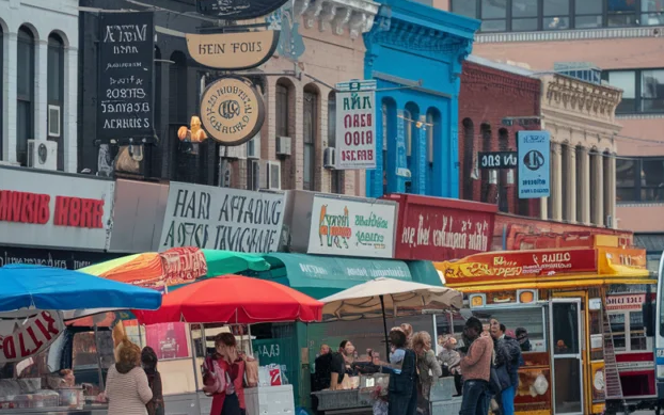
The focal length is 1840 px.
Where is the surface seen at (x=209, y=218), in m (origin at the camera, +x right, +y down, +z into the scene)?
(-2.24, 0.20, 33.76)

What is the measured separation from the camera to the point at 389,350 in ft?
95.7

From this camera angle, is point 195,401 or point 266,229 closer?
point 195,401

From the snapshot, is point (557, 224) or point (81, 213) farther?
point (557, 224)

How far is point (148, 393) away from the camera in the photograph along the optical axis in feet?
63.4

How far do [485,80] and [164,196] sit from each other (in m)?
15.9

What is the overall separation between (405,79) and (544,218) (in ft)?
31.9

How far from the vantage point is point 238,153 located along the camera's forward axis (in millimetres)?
35230

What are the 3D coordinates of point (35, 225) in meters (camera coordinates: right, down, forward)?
(-4.65, 0.28, 28.96)

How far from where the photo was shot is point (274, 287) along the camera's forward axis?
77.2 feet

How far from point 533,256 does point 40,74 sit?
9452 millimetres

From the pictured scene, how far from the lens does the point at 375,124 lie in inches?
1494

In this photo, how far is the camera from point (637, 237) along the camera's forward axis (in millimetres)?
64074

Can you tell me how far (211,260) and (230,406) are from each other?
483 cm

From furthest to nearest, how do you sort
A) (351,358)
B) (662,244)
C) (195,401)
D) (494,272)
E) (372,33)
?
(662,244) → (372,33) → (494,272) → (351,358) → (195,401)

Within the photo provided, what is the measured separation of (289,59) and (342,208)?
12.1ft

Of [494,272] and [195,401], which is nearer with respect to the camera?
[195,401]

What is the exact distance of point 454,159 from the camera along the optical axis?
44489 millimetres

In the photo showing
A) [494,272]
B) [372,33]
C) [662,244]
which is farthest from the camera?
[662,244]

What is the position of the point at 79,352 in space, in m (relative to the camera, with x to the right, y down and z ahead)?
(-3.06, 1.76, 22.34)

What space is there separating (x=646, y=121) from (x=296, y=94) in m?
29.9

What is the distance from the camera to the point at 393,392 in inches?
956

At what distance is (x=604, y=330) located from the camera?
32.4 m
